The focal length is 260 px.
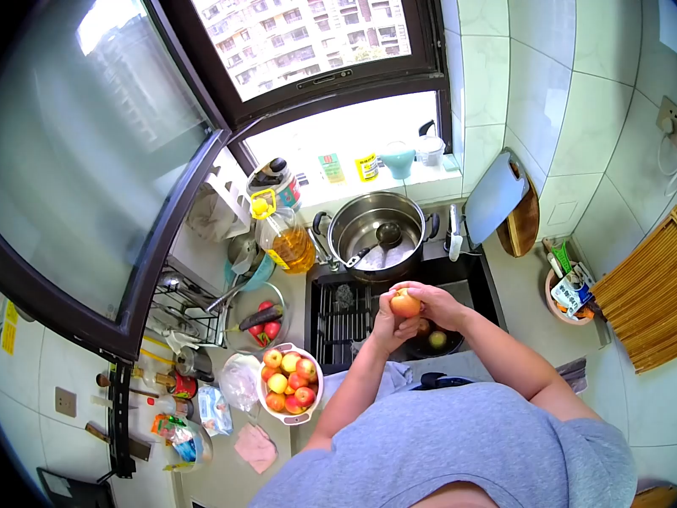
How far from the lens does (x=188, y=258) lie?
853 millimetres

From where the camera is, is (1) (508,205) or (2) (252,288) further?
(2) (252,288)

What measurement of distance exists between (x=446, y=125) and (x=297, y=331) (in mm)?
901

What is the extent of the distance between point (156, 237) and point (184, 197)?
13.5cm

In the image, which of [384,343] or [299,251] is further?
[299,251]

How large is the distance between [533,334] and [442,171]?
2.175 feet

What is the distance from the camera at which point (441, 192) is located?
0.903 metres

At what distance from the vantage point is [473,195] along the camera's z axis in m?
0.856

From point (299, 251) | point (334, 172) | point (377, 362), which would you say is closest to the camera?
point (377, 362)

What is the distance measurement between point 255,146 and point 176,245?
1.508 ft

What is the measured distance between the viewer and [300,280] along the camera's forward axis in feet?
3.228

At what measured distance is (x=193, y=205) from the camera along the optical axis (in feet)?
2.678

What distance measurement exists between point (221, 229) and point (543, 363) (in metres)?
0.953

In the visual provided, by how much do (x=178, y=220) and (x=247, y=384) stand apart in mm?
531

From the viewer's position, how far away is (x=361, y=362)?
0.467 metres

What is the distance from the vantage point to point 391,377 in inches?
27.39

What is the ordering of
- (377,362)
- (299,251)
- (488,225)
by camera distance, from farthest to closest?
(299,251), (488,225), (377,362)

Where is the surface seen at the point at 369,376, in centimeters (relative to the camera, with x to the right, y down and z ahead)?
(5.5, 23.4, 45.6)

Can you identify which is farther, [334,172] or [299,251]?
[299,251]

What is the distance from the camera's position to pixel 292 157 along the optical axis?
2.838 ft

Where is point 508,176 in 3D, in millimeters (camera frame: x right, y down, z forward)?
(516, -239, 647)

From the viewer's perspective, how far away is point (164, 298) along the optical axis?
0.966 meters

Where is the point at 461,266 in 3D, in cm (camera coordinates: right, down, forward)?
(50.3, 5.2, 98.3)
